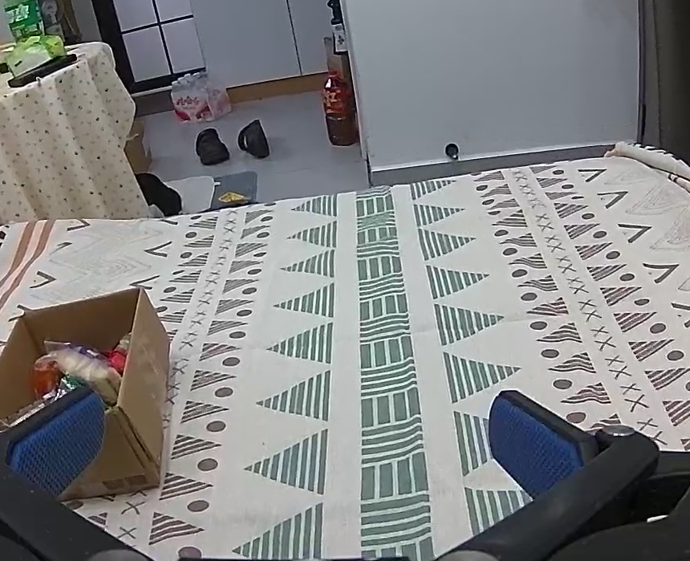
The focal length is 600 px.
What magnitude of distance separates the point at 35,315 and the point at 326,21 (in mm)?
2595

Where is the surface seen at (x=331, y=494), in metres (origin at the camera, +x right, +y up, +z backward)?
(-0.009, -0.178, -0.476)

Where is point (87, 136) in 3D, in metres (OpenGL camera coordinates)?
(-0.544, 0.302, -1.161)

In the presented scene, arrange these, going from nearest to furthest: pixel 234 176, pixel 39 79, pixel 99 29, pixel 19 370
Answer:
pixel 19 370 < pixel 39 79 < pixel 234 176 < pixel 99 29

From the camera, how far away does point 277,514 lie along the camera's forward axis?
46.4cm

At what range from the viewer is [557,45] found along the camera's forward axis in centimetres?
170.6

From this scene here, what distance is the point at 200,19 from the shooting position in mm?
2812

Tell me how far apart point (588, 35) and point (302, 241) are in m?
1.380

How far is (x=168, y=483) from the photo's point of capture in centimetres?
50.2

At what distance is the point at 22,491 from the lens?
0.067 metres

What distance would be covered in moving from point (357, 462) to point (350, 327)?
0.198 meters

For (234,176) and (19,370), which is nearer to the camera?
(19,370)

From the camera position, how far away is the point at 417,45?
1726 mm

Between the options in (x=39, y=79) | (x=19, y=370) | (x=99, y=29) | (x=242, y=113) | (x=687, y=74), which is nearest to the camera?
(x=19, y=370)

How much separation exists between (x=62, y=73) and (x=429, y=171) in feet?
3.960

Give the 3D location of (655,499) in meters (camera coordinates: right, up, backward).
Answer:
(0.050, -0.035, -0.083)

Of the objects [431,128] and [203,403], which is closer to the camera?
[203,403]

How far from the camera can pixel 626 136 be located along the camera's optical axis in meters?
1.868

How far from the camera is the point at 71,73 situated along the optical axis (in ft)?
3.534

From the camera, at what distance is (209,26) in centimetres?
283.4

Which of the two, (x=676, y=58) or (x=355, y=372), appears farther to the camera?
(x=676, y=58)

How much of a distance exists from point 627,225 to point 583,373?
278mm

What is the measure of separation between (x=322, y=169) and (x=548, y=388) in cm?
174.4
